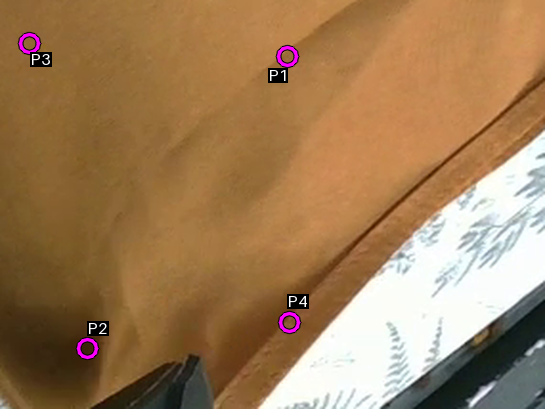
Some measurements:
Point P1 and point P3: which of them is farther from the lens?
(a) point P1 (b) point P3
(a) point P1
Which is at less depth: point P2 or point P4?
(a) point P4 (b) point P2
(b) point P2
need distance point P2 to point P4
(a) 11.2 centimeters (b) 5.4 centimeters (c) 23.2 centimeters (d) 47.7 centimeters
(b) 5.4 centimeters
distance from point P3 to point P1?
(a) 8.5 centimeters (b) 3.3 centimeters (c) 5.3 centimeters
(c) 5.3 centimeters
